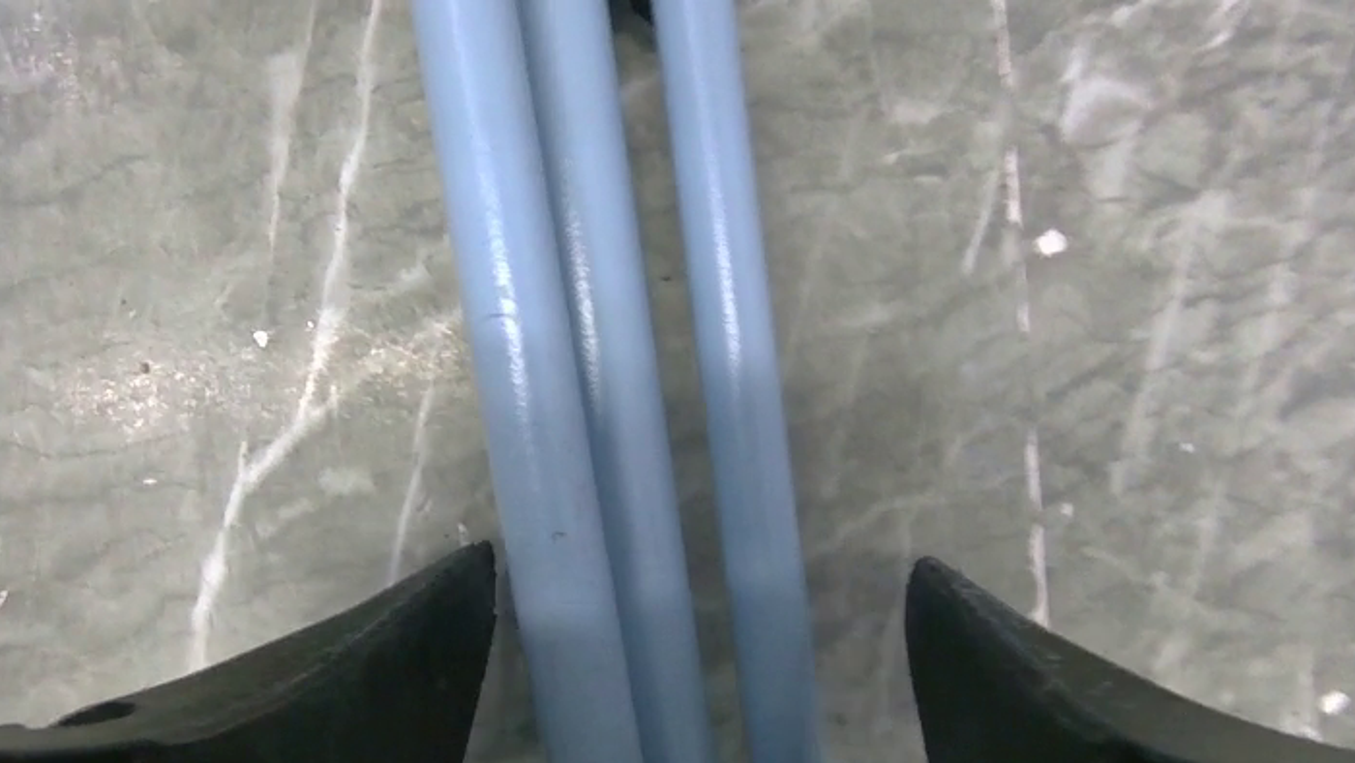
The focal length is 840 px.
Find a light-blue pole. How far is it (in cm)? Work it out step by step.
Position in the image: (500, 223)
Edges: (492, 471), (589, 455)
Apparent size = √((589 - 492)² + (471 - 455)²) = 98 px
Physical size ≈ 1.3 cm
Distance = focal length × physical size / apparent size = 840 × 1.3 / 98 = 11.1 cm
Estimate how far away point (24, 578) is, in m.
0.14
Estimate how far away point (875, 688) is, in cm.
18.3
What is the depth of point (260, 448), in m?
0.15
